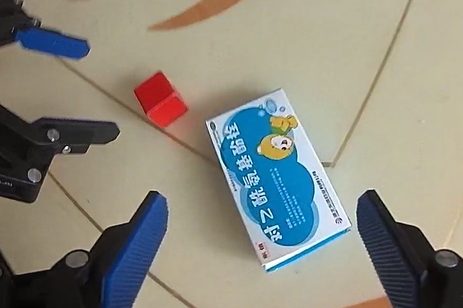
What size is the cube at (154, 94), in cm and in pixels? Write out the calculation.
Real size ≈ 4.1 cm
Endpoints: (144, 80), (175, 121)
Size in the image = sqrt((175 - 144)^2 + (121 - 80)^2) = 51 px
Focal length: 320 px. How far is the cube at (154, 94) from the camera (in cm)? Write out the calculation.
Distance = focal length * real size / size in the image = 320 * 4.1 / 51 = 25.7 cm
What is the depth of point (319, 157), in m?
0.225
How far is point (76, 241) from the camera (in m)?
0.226
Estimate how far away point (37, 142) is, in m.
0.126
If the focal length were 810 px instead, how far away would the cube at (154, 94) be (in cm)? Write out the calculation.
Distance = focal length * real size / size in the image = 810 * 4.1 / 51 = 65.1 cm
